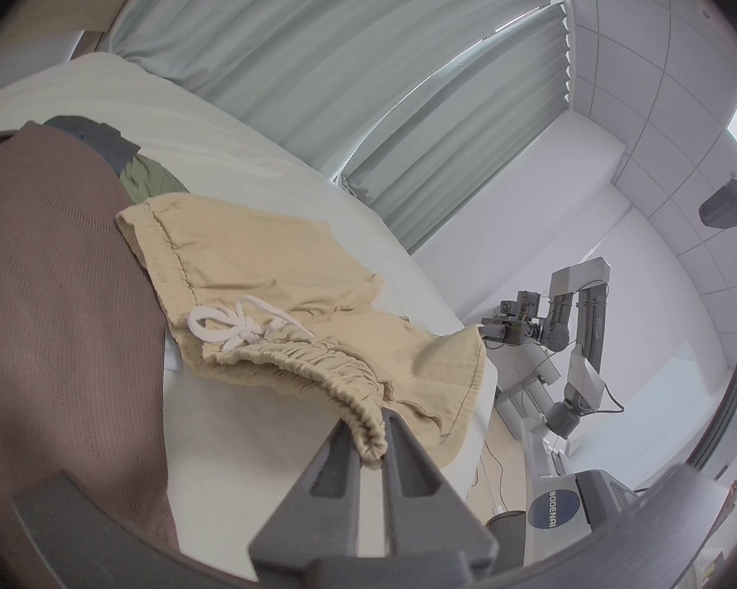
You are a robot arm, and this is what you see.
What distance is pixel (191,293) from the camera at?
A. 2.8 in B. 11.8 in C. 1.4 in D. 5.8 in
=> D
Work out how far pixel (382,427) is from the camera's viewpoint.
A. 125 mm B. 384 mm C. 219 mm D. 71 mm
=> D
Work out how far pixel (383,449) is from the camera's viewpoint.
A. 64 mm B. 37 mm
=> A
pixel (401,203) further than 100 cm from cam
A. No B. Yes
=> B
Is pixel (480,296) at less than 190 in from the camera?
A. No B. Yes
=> B
